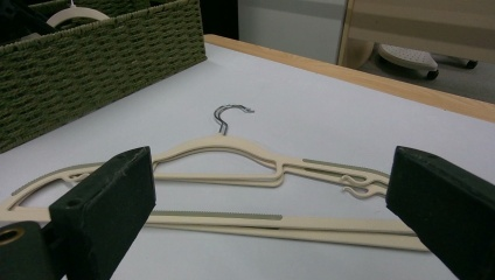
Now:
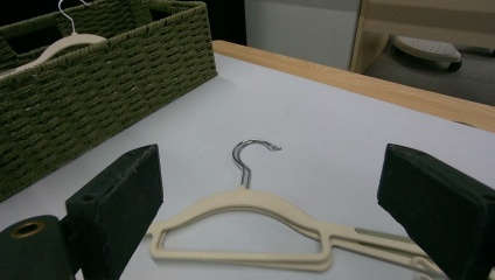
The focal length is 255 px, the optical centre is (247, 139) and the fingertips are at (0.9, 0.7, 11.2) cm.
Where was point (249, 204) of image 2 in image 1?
[223, 145]
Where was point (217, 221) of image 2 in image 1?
[198, 157]
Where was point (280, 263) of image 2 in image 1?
[243, 181]
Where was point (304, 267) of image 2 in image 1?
[261, 184]
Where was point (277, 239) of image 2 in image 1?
[243, 169]
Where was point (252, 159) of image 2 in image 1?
[231, 119]
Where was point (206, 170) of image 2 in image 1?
[191, 125]
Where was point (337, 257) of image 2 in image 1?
[288, 179]
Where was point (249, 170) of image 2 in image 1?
[227, 124]
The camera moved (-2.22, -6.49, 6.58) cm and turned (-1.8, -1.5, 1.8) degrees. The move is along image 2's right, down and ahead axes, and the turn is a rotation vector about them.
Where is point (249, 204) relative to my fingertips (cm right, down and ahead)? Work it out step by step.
In image 1: (223, 145)
Lens distortion: small
Without the rotation = (223, 145) rotated by (1.8, 1.5, -1.8) degrees = (230, 138)
Disparity in y = 138 - 204 = -66 px
Pixels from centre = 138 - 139 = -1 px
Depth = (focal length * move down - pixels from centre * move ahead) / disparity = (255 * (-6.49) - (-1) * 6.58) / (-66) = (-1654.95 - (-6.58)) / (-66) = -1648.37 / (-66) = 25.0 cm
Right of the camera = (x - centre x) * depth / focal length = (249 - 247) * 25.0 / 255 = 0.2 cm
Down from the camera = (y - centre y) * depth / focal length = (204 - 139) * 25.0 / 255 = 6.4 cm
From the fingertips = (right, down, depth) - fingertips = (0.2, 6.4, 25.0) - (0.9, 0.7, 11.2) = (-0.7, 5.7, 13.8) cm
Between the fingers? no
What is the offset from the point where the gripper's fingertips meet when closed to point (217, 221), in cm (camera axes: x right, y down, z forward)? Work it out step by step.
In image 1: (198, 157)
Lens distortion: small
Without the rotation = (198, 157) rotated by (1.8, 1.5, -1.8) degrees = (205, 150)
Disparity in y = 150 - 221 = -71 px
Pixels from centre = 150 - 139 = 11 px
Depth = (focal length * move down - pixels from centre * move ahead) / disparity = (255 * (-6.49) - 11 * 6.58) / (-71) = (-1654.95 - 72.38) / (-71) = -1727.33 / (-71) = 24.3 cm
Right of the camera = (x - centre x) * depth / focal length = (217 - 247) * 24.3 / 255 = -2.9 cm
Down from the camera = (y - centre y) * depth / focal length = (221 - 139) * 24.3 / 255 = 7.8 cm
From the fingertips = (right, down, depth) - fingertips = (-2.9, 7.8, 24.3) - (0.9, 0.7, 11.2) = (-3.8, 7.1, 13.1) cm
Between the fingers? no
